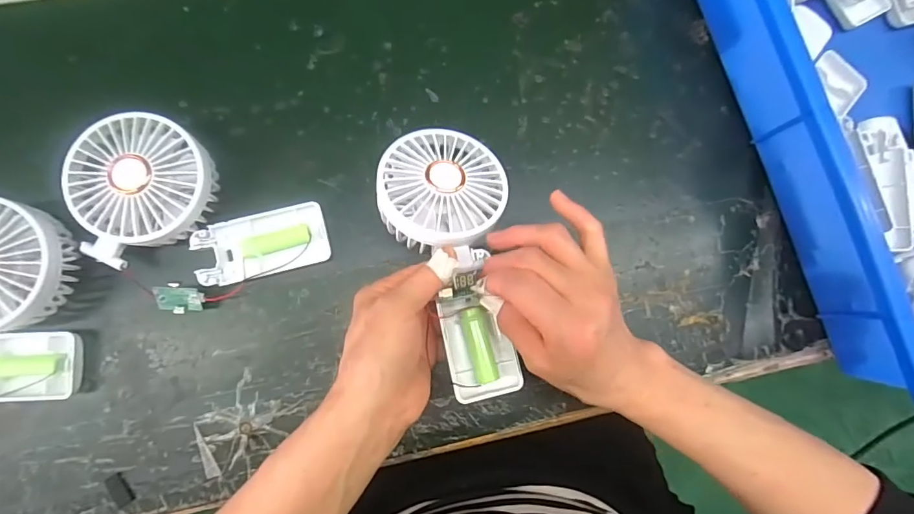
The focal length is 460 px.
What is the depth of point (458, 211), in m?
0.280
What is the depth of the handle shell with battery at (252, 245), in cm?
33.6
